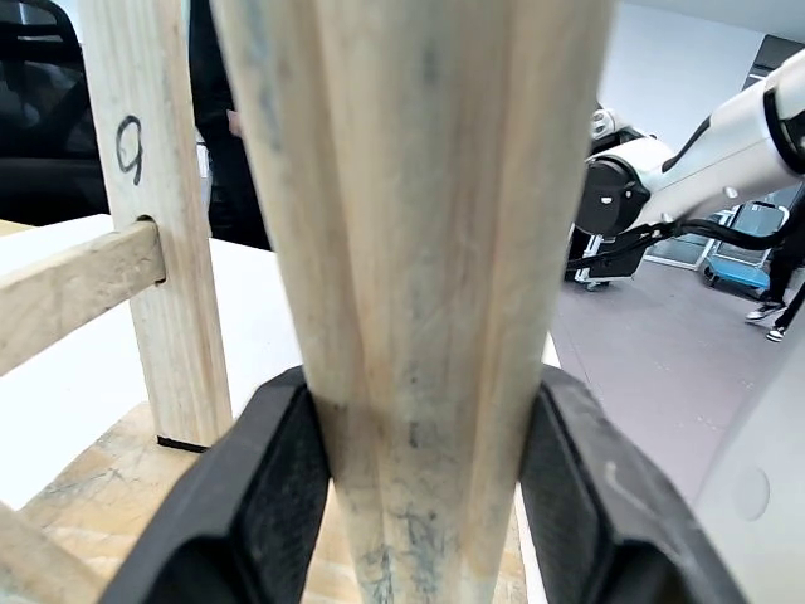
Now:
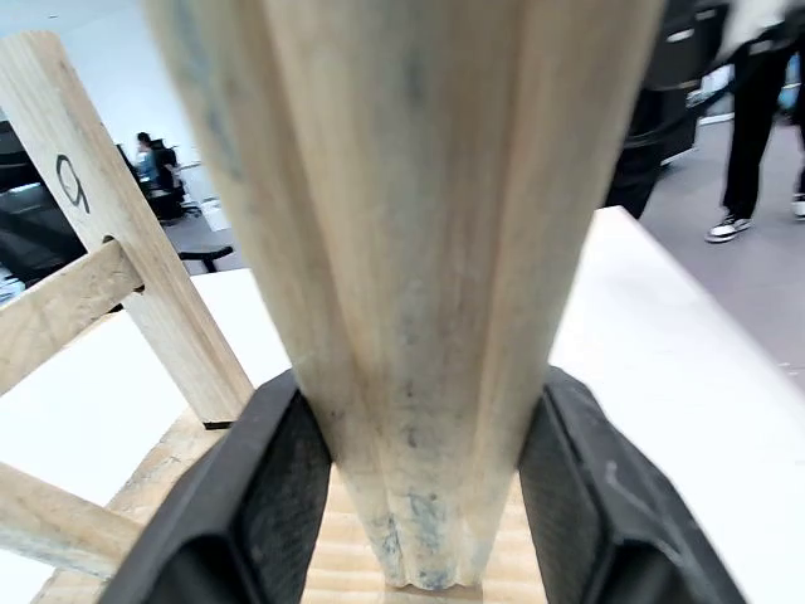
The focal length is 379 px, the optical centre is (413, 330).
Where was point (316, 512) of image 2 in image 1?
on the gripper
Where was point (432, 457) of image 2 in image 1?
moved
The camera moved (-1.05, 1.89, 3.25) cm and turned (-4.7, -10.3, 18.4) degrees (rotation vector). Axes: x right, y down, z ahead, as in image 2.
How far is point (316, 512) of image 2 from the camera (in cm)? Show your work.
Match in image 1: it moves with the camera, so can't triangulate
Depth ≈ 7.8 cm
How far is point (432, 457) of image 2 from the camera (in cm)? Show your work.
Match in image 1: it moved, so can't triangulate
Depth ≈ 7.6 cm
